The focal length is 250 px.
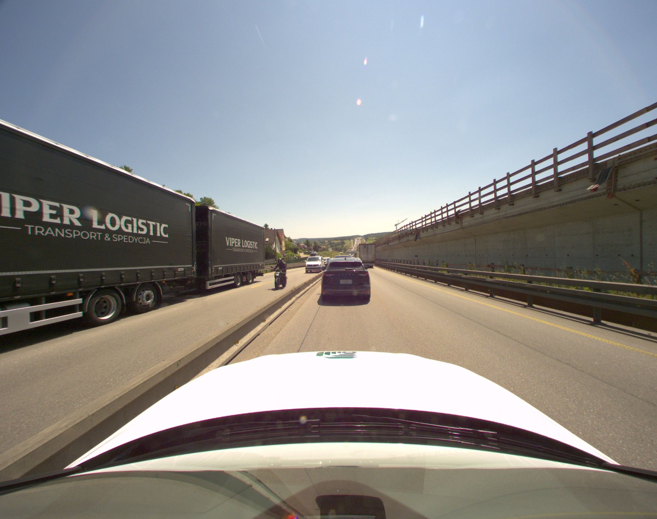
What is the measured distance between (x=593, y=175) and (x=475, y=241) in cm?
999

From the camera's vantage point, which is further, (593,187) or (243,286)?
(243,286)

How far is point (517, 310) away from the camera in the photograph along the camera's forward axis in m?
6.84

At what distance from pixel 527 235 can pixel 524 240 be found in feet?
1.24

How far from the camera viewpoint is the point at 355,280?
832 centimetres

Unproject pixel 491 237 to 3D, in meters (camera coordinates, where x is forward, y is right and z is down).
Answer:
(16.32, 10.51, -1.37)

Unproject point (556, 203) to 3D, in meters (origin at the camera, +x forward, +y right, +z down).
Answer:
(10.20, 9.25, -2.22)

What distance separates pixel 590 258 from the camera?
32.6 feet

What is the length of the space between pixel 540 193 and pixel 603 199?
2.58 meters

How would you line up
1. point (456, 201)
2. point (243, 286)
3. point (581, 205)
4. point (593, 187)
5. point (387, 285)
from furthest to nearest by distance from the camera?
point (456, 201) → point (243, 286) → point (387, 285) → point (581, 205) → point (593, 187)

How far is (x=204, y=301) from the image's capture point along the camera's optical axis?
944 centimetres

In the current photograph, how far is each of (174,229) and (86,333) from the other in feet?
13.9

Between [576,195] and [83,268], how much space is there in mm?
15705

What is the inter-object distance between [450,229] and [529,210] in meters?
8.49

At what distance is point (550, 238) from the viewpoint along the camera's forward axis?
11.7 m

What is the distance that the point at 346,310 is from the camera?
24.2ft

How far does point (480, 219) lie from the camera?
51.5 feet

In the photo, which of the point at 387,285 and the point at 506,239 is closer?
the point at 387,285

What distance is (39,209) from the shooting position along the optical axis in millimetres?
4797

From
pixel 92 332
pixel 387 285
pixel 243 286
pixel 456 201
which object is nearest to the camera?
pixel 92 332

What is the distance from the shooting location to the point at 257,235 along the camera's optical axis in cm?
1732

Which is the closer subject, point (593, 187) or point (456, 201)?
point (593, 187)

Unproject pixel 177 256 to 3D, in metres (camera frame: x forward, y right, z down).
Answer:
(8.81, -5.59, -0.04)
